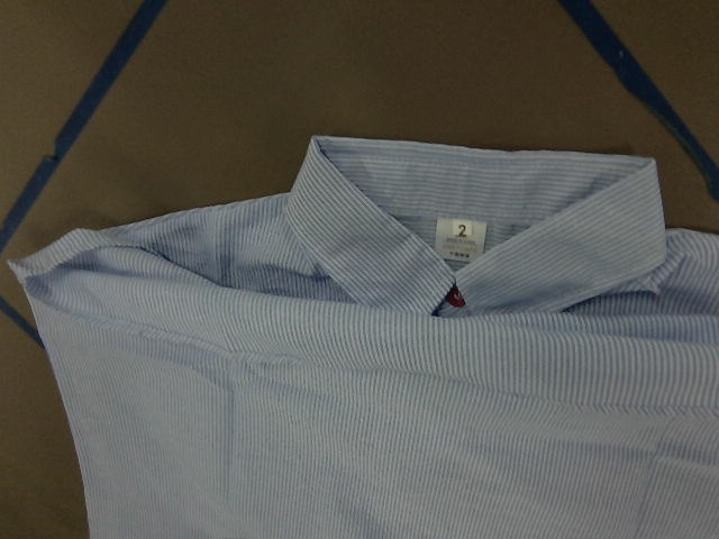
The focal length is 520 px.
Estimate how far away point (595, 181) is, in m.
0.245
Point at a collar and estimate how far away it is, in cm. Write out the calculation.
Pixel: (585, 210)
Edges: (469, 309), (480, 149)
Size in the image = sqrt((480 - 469)^2 + (309 - 149)^2) = 160 px
True size ≈ 8.1 cm
Distance from the camera = focal length * true size / size in the image = 520 * 8.1 / 160 = 26.3 cm
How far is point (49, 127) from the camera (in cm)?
30.2
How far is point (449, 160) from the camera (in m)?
0.259
